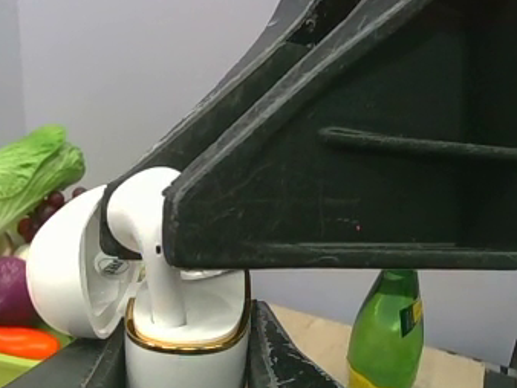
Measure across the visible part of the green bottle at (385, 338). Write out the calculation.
Physical span ≈ 6.7 cm
Endpoints: (351, 331), (423, 347)
Span in pixels = √((423 - 351)² + (347 - 331)²) = 74 px
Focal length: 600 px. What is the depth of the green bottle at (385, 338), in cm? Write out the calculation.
Distance = focal length · physical span / span in pixels = 600 · 6.7 / 74 = 54.3 cm
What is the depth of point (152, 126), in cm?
81.5
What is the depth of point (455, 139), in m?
0.127
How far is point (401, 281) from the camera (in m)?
0.546
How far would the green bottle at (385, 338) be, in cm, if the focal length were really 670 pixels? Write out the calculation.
Distance = focal length · physical span / span in pixels = 670 · 6.7 / 74 = 60.7 cm
